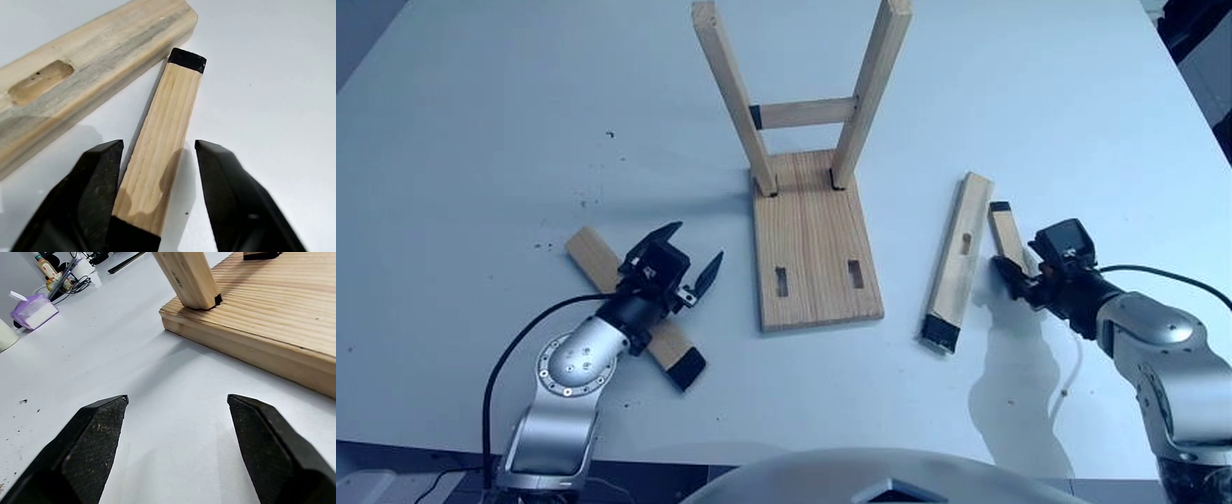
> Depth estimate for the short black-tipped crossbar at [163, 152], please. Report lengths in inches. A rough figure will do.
Approximately 4 inches.
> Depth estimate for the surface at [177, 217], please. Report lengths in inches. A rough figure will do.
Approximately 4 inches.
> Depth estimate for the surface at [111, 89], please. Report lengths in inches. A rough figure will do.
Approximately 4 inches.
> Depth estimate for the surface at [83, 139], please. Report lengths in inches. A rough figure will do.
Approximately 4 inches.
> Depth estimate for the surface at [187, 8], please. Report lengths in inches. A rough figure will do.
Approximately 5 inches.
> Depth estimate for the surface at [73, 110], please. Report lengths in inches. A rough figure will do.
Approximately 4 inches.
